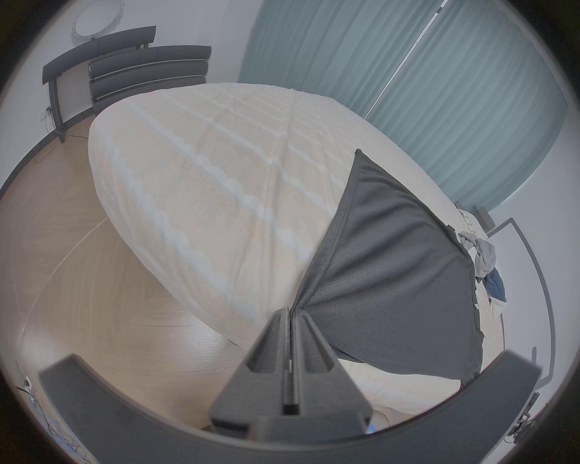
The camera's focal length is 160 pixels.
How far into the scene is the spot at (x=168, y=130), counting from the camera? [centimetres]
16.0cm
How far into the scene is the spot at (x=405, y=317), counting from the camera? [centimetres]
15.3cm
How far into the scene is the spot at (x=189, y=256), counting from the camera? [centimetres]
11.4cm
